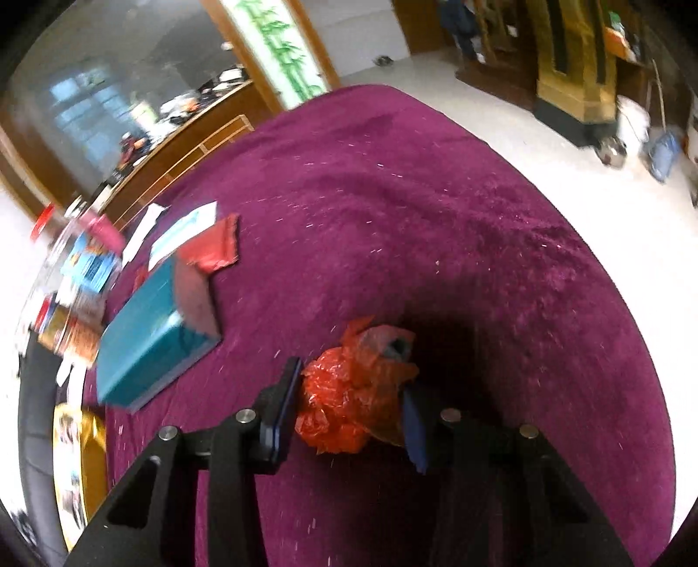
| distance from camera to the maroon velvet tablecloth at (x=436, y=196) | 7.4 inches |
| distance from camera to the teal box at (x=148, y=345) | 6.1 inches |
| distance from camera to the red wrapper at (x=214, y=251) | 9.6 inches |
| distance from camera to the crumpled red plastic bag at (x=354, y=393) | 3.9 inches |
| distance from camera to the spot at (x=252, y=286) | 8.4 inches |
